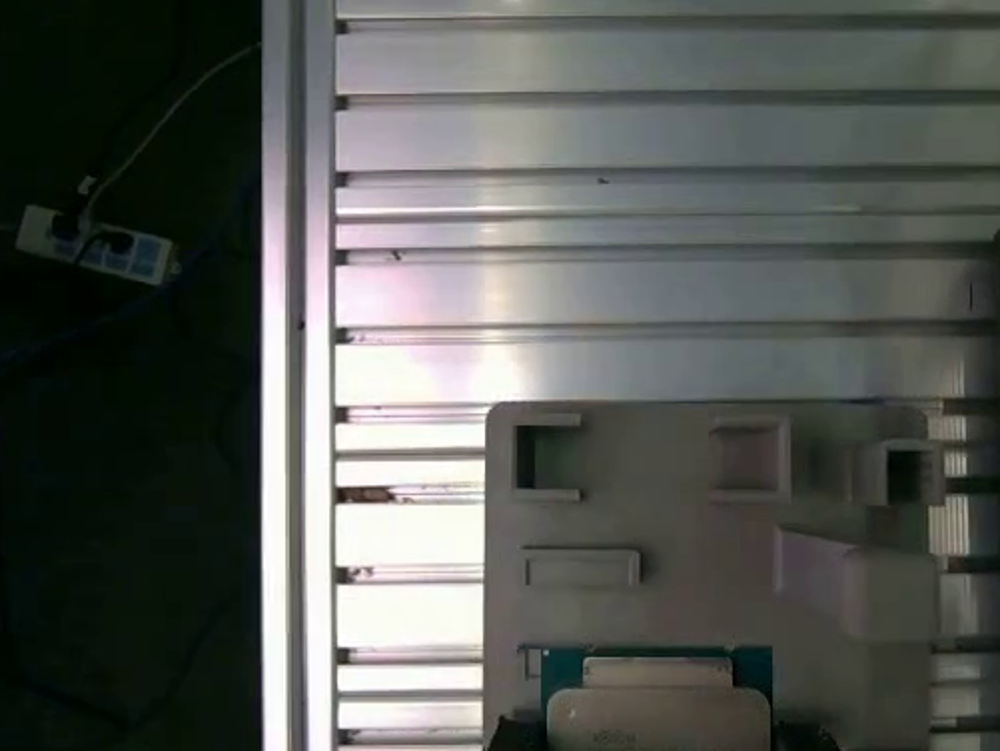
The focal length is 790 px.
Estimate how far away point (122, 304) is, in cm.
120.6
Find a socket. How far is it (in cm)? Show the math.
Position in the image: (144, 262)
Edge pixels: (20, 225), (172, 265)
Apparent size = √((172 − 20)² + (265 − 225)²) = 157 px
Actual size ≈ 24.0 cm
Depth = focal length × actual size / apparent size = 790 × 24.0 / 157 = 120.8 cm
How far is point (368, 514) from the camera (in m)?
0.391
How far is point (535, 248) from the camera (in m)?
0.398
